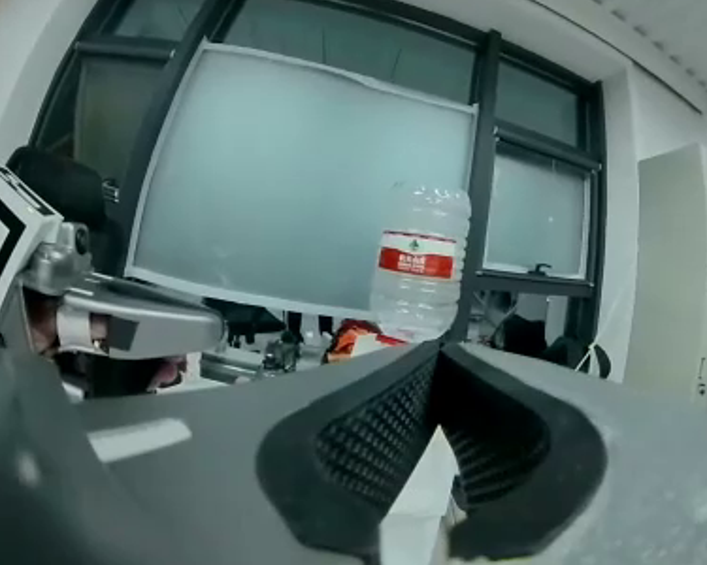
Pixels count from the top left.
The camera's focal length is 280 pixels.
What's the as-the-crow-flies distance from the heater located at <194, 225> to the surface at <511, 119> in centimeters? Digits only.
Not in frame
